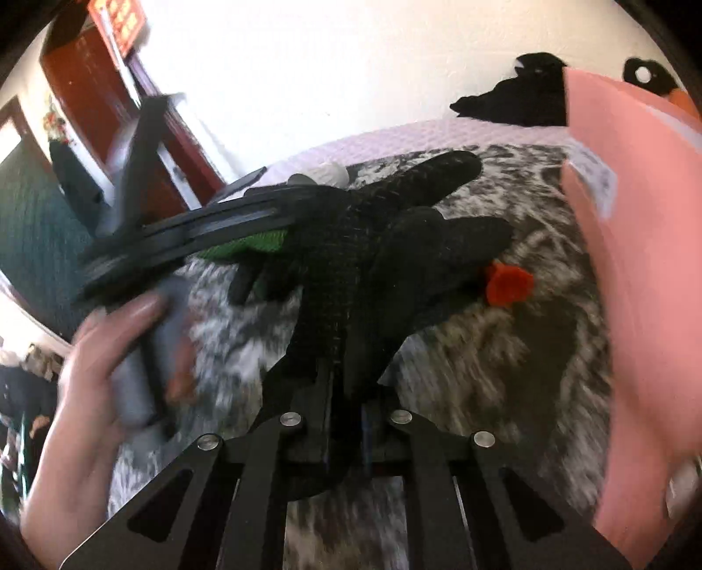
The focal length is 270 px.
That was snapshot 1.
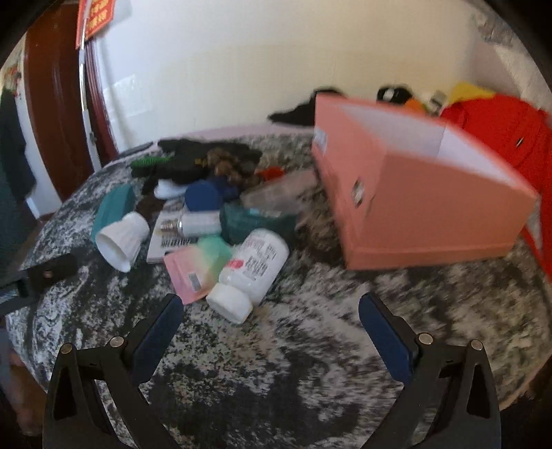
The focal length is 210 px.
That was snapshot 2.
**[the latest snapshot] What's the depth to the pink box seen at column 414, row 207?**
16.0 cm.

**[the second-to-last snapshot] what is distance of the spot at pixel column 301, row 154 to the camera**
54.6 cm.

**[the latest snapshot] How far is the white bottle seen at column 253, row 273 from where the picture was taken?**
17.5 cm.

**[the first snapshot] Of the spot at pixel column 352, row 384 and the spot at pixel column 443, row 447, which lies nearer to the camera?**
The spot at pixel column 443, row 447.

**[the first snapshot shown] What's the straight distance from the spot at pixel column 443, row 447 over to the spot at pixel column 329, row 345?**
7.2 cm.

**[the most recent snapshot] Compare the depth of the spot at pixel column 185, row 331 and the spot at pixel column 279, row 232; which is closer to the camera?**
The spot at pixel column 185, row 331.

